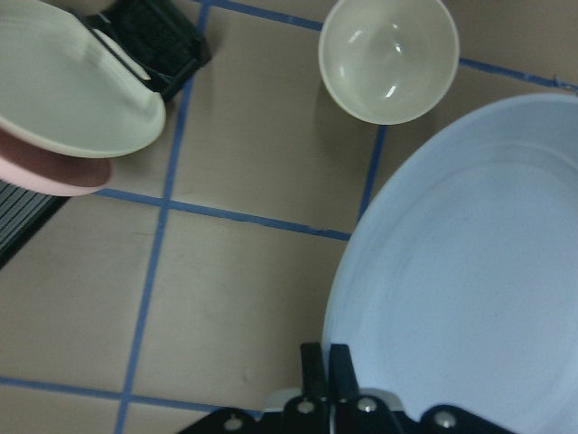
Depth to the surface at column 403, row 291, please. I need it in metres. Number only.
0.193
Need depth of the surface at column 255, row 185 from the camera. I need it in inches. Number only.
19.9
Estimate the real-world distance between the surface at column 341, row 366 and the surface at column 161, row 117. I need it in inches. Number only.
14.7
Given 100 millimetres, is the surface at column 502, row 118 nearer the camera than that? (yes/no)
No.
